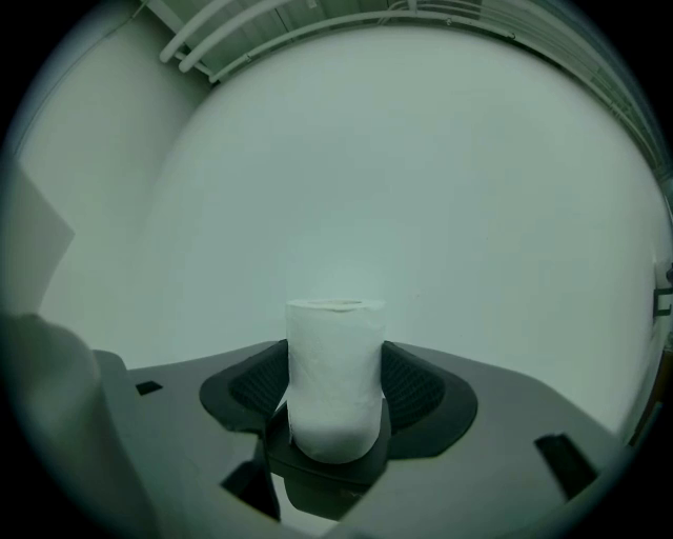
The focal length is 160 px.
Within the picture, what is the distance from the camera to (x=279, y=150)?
26.7 cm

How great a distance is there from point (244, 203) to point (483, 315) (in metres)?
0.438

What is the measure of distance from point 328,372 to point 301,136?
0.387 meters

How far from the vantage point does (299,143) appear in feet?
0.870

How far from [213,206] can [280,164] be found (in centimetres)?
15.9

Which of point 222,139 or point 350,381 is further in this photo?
point 222,139

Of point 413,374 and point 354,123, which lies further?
point 354,123

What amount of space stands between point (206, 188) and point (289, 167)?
205 mm

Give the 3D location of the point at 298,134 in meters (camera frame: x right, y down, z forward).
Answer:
(-0.083, -0.281, 0.271)

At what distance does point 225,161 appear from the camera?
0.281 meters

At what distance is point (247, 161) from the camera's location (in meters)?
0.272

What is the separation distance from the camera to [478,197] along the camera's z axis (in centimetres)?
21.4

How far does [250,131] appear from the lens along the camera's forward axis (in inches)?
11.46

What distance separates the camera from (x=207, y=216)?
0.851ft

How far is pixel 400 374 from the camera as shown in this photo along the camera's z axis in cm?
7.0

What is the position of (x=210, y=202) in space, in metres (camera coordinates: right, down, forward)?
(-0.263, -0.135, 0.264)

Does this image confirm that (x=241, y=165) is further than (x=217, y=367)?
Yes
